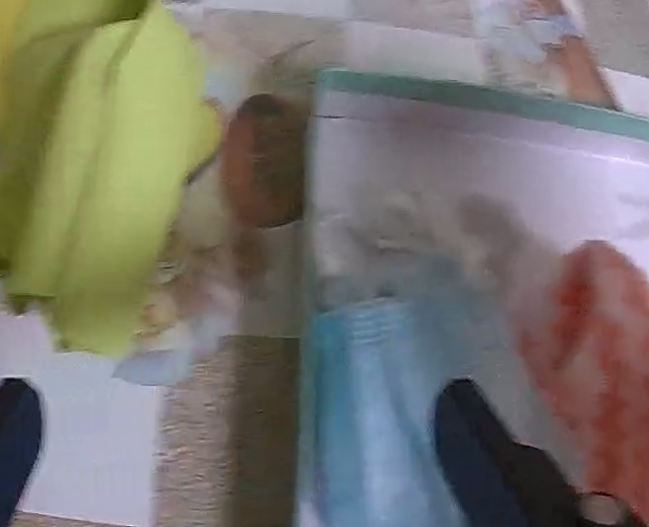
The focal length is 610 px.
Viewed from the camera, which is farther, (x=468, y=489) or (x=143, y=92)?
(x=143, y=92)

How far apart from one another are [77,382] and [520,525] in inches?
5.97

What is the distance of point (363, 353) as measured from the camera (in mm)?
175

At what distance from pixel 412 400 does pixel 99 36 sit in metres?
0.138

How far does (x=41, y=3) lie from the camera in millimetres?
183

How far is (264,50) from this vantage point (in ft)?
0.757

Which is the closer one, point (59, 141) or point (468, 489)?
point (468, 489)

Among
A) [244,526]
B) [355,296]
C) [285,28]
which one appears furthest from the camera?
[285,28]

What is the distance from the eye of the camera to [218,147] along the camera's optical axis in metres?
0.217

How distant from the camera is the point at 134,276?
161 mm

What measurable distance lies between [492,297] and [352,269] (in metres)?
0.051

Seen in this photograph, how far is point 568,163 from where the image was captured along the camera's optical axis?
242 millimetres

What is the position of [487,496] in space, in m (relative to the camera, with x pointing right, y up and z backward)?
(0.027, -0.037, -0.089)

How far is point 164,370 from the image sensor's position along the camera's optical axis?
19.1 cm

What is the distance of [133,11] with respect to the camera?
164 mm

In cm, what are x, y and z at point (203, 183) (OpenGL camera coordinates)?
(-4.3, 2.9, -21.2)
